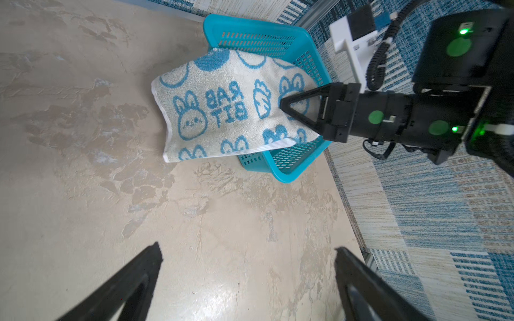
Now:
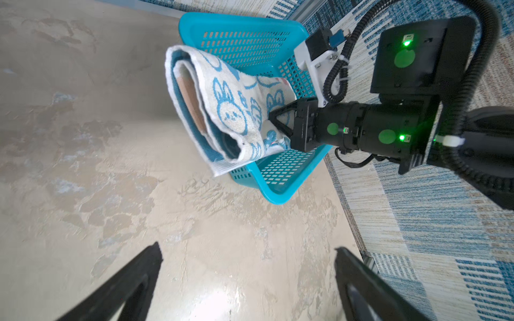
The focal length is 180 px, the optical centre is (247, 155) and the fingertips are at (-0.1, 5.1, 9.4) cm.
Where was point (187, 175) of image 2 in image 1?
[202, 159]
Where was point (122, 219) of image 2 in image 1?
[147, 190]
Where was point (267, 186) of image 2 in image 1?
[276, 167]
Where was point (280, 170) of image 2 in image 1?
[287, 158]
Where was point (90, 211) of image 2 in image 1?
[122, 180]
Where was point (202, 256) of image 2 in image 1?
[214, 231]
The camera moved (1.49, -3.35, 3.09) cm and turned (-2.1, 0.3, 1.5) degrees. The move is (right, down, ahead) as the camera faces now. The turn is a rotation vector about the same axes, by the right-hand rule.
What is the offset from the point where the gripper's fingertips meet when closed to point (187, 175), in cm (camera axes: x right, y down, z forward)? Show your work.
Match in image 1: (202, 159)
Lens distortion: small
With the camera's turn undone = (202, 159) rotated by (2.1, -0.3, -1.5) degrees = (201, 154)
Shift in y = 154 - 175 = -21 px
Pixels from centre = 154 - 155 = -1 px
Depth = (focal length * move down - pixels from centre * move ahead) / shift = (180 * (-3.35) - (-1) * 3.09) / (-21) = (-603 - (-3.09)) / (-21) = -599.91 / (-21) = 28.6 cm
Right of the camera = (x - centre x) * depth / focal length = (187 - 247) * 28.6 / 180 = -9.5 cm
Down from the camera = (y - centre y) * depth / focal length = (175 - 155) * 28.6 / 180 = 3.2 cm
From the fingertips = (right, down, depth) - fingertips = (-9.5, 3.2, 28.6) - (-0.1, 5.1, 9.4) = (-9.4, -1.9, 19.2) cm
Would the fingertips close on that exact spot? no
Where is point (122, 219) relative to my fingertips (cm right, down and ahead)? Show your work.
Match in image 1: (147, 190)
Lens distortion: small
With the camera's turn undone = (147, 190) rotated by (2.1, -0.3, -1.5) degrees = (147, 186)
Shift in y = 186 - 219 = -33 px
Pixels from centre = 186 - 155 = 31 px
Depth = (focal length * move down - pixels from centre * move ahead) / shift = (180 * (-3.35) - 31 * 3.09) / (-33) = (-603 - 95.79) / (-33) = -698.79 / (-33) = 21.2 cm
Right of the camera: about -14.7 cm
Down from the camera: about 7.1 cm
From the fingertips = (right, down, depth) - fingertips = (-14.7, 7.1, 21.2) - (-0.1, 5.1, 9.4) = (-14.6, 2.0, 11.8) cm
Would the fingertips close on that exact spot? no
